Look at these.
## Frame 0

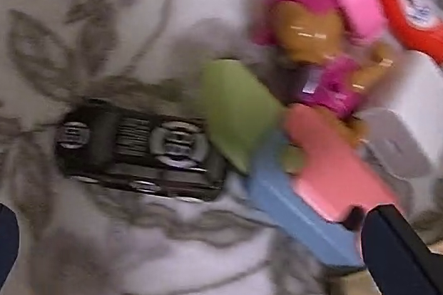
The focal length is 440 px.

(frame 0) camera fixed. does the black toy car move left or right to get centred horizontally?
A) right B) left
A
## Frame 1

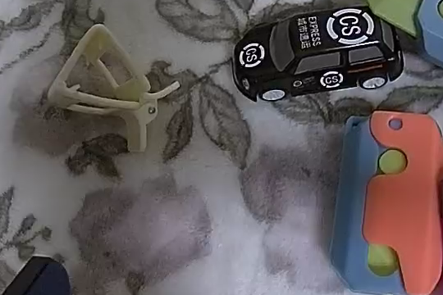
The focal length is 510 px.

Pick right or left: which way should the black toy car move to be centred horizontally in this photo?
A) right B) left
B
